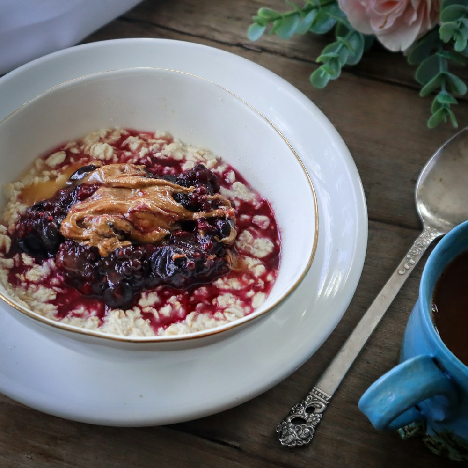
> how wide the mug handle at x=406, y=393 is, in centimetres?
Approximately 2.3 cm.
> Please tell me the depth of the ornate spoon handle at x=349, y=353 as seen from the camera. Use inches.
Approximately 15.8 in.
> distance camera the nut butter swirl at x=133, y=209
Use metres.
Approximately 0.405 m.
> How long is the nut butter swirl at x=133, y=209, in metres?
Approximately 0.080 m.
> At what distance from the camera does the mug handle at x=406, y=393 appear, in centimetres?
Approximately 32.5 cm.
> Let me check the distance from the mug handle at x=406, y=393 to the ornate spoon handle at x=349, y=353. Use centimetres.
Approximately 7.8 cm.
